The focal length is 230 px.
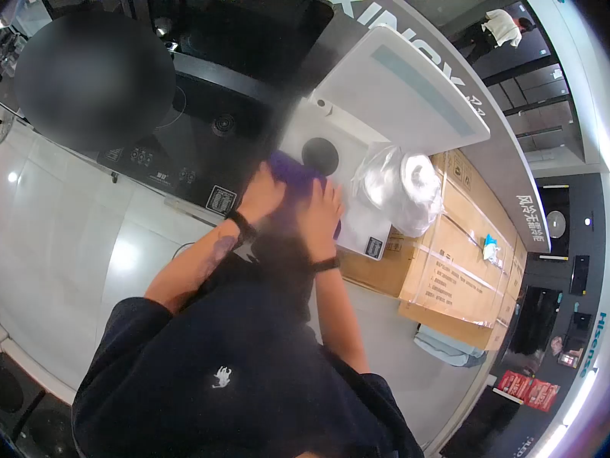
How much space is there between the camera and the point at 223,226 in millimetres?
397

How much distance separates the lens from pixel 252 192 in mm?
477

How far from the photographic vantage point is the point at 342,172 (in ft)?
1.929

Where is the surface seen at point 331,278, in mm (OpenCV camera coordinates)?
(52, 96, 447)

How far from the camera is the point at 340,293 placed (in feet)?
1.418

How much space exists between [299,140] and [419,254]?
49.0 cm

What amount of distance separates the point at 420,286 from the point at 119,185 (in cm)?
158.7

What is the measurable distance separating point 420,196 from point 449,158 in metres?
0.462

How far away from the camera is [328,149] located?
0.595m

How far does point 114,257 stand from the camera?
110.6 centimetres

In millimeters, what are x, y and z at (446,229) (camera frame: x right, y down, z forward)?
(494, 3, 707)

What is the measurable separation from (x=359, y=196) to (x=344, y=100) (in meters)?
0.248

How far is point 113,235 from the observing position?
1.085m

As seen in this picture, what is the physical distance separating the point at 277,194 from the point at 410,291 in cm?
50.6

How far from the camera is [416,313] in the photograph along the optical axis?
1.779 m

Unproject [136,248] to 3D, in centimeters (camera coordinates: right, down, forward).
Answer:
(-102.8, 12.4, 116.3)

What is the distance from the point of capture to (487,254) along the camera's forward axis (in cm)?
80.1
